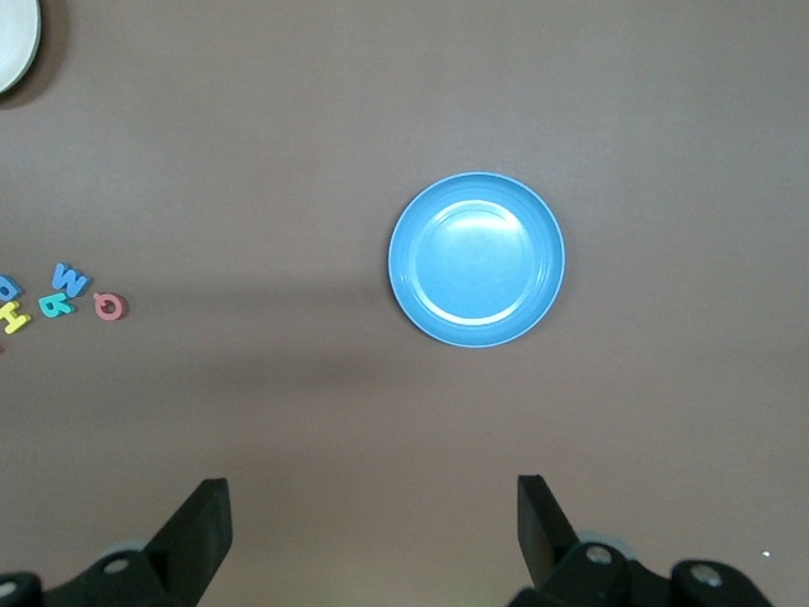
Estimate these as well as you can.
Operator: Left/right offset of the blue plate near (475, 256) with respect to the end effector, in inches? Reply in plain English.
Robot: Close to 3.7 inches to the right.
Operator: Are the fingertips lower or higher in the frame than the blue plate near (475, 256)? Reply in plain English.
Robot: In the frame, the fingertips appear lower than the blue plate near (475, 256).
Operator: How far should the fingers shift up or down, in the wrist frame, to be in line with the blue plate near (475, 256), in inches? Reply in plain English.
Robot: Approximately 2.7 inches up.
